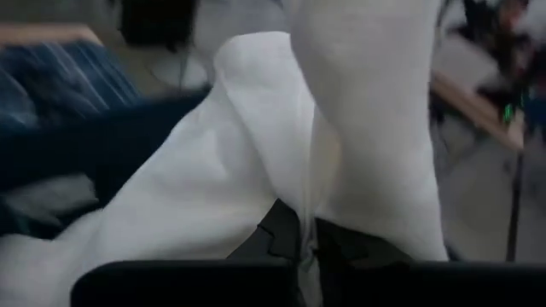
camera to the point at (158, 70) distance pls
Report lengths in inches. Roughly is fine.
72 in.
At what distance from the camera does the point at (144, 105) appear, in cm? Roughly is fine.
23 cm.
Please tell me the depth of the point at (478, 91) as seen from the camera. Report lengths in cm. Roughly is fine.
175 cm.
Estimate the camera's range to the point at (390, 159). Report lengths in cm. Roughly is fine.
7 cm.
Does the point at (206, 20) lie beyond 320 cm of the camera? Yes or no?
No.
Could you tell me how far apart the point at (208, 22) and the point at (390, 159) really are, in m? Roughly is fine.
2.80 m.
